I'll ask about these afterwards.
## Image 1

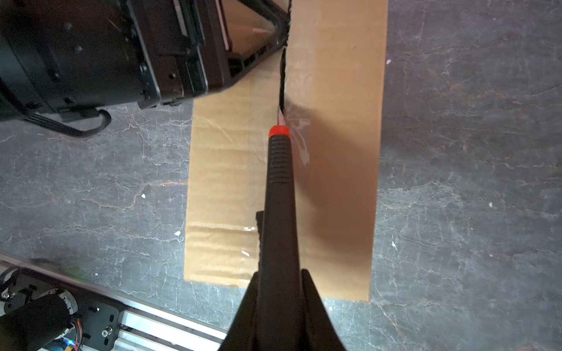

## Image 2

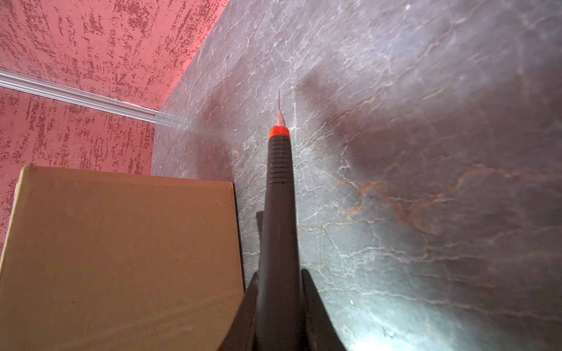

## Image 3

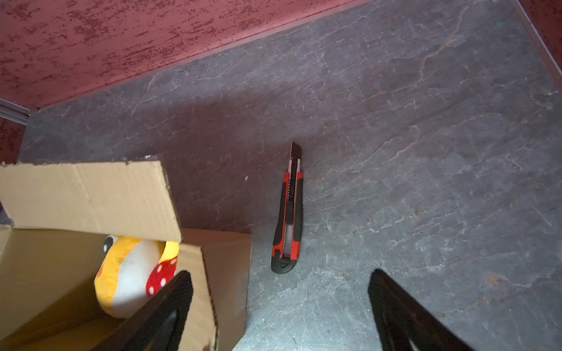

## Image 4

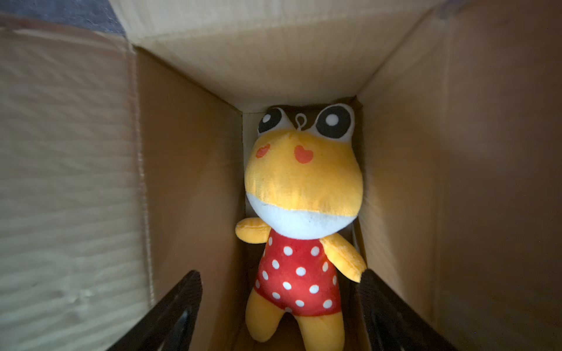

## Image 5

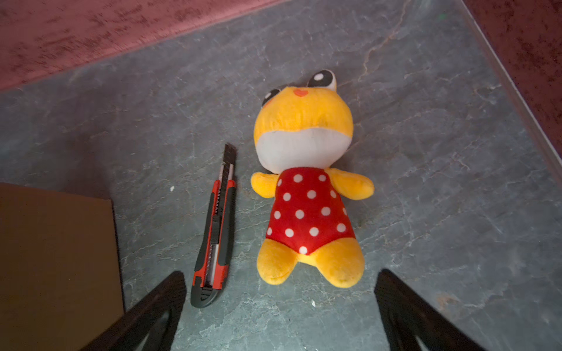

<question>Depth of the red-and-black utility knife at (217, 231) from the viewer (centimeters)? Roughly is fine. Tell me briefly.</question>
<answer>Depth: 24cm.</answer>
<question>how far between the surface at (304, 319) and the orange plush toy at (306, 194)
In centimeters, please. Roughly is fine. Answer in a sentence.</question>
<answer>It's about 13cm.</answer>
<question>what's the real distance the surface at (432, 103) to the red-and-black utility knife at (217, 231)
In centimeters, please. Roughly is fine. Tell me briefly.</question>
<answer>About 31cm apart.</answer>
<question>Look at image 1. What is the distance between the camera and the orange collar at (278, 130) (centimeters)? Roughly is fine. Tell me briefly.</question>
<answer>11cm, roughly.</answer>
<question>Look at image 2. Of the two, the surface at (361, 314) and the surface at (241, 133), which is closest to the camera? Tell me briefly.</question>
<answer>Should be the surface at (361, 314).</answer>
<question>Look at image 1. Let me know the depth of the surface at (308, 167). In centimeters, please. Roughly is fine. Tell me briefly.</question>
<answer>Maybe 13cm.</answer>
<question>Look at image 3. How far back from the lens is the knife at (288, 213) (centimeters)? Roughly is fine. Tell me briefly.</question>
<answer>Depth: 29cm.</answer>
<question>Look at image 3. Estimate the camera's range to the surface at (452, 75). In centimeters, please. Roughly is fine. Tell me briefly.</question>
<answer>Roughly 30cm from the viewpoint.</answer>
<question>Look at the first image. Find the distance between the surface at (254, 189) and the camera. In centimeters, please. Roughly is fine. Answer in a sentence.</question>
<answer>It's about 13cm away.</answer>
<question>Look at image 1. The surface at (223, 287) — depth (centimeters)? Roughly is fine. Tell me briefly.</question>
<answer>30cm, roughly.</answer>
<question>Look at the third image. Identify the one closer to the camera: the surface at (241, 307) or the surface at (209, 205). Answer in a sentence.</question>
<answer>That's the surface at (241, 307).</answer>
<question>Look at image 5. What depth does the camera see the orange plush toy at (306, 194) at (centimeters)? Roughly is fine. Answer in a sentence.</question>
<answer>Its depth is about 19cm.</answer>
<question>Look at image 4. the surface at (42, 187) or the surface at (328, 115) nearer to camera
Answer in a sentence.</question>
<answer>Pretty sure it's the surface at (42, 187).</answer>
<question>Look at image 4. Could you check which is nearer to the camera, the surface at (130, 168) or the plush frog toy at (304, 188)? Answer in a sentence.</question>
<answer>The surface at (130, 168) is closer to the camera.</answer>
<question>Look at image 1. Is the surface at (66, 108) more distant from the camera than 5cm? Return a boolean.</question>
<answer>True</answer>
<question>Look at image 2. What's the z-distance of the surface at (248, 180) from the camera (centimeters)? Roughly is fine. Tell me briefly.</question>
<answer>Looks like 22cm.</answer>
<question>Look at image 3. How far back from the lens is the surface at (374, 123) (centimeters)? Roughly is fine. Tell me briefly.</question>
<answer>Maybe 31cm.</answer>
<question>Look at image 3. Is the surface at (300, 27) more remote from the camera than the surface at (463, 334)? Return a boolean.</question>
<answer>True</answer>
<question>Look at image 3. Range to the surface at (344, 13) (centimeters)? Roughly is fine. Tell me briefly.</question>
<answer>38cm, roughly.</answer>
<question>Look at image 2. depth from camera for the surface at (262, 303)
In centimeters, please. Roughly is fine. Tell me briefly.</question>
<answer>Depth: 6cm.</answer>
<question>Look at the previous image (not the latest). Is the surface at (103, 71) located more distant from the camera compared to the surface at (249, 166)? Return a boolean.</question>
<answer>False</answer>
